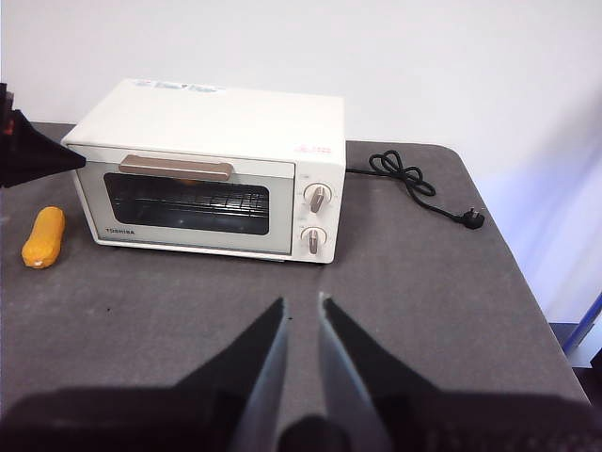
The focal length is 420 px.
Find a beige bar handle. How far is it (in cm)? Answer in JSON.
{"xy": [134, 164], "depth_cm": 52.7}
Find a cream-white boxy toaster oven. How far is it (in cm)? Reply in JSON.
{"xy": [198, 169], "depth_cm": 52.7}
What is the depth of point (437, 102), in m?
0.966
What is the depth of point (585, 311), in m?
1.493
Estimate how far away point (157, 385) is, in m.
0.500
